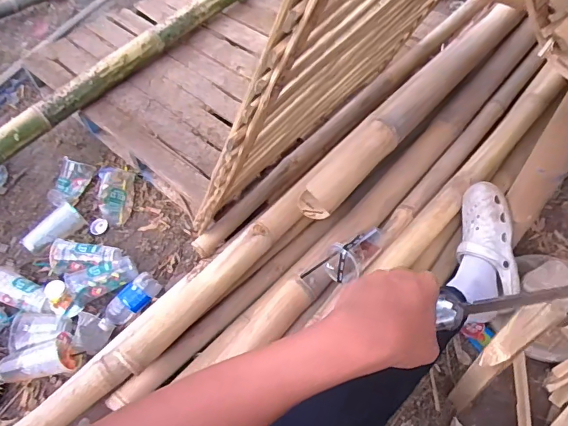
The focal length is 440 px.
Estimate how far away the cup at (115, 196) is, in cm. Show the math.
Endpoints: (118, 168), (112, 226)
True size ≈ 16.7 cm
Size in the image = sqrt((118 - 112)^2 + (226 - 168)^2) = 58 px
Distance = focal length * true size / size in the image = 440 * 16.7 / 58 = 126.7 cm
